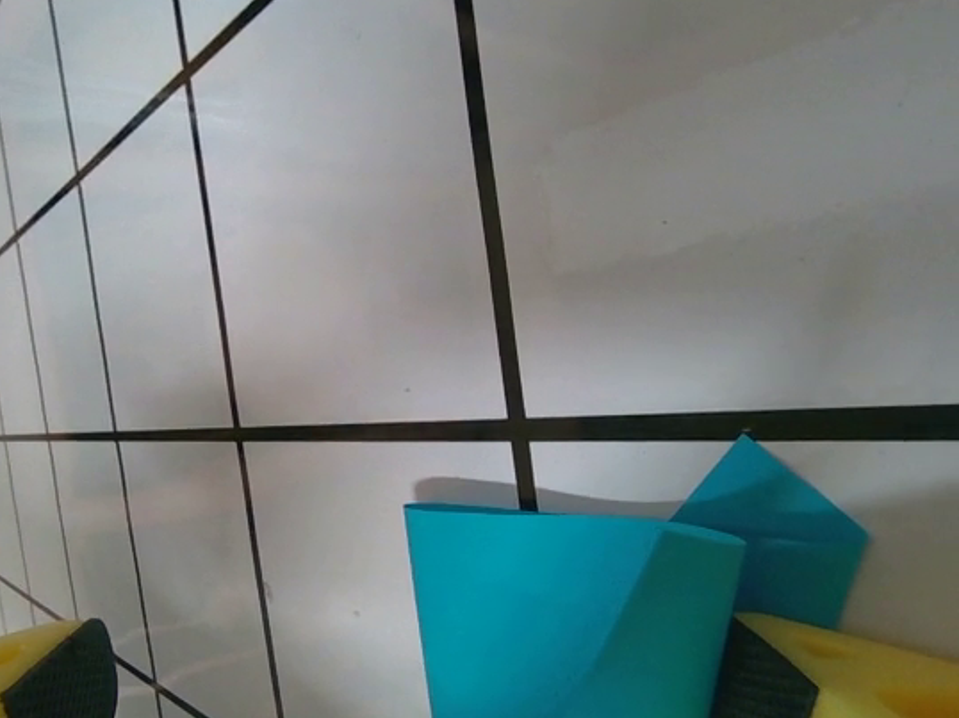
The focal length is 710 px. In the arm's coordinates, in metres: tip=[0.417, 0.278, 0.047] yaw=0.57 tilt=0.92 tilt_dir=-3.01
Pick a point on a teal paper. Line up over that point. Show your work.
Teal paper: at (574, 628)
Going straight down, the gripper lands at: (555, 589)
Error right in the picture ≈ 0.004 m
Error up in the picture ≈ -0.005 m
Picture right, in the arm's axes = (cos(yaw), sin(yaw)) = (cos(0.57), sin(0.57)) = (0.842, 0.540)
Picture up, in the arm's axes = (-sin(yaw), cos(yaw)) = (-0.540, 0.842)
Move = error right × picture right + error up × picture up = 0.004 × (0.842, 0.540) + (-0.005) × (-0.540, 0.842) = (0.006, -0.002) m
Target = tip + move = (0.417, 0.278) + (0.006, -0.002) = (0.423, 0.276) m
Length of the move = √(0.006² + (-0.002)²) = 0.006 m
Lined up already (within 0.02 m)? 0.006 < 0.02, so yes
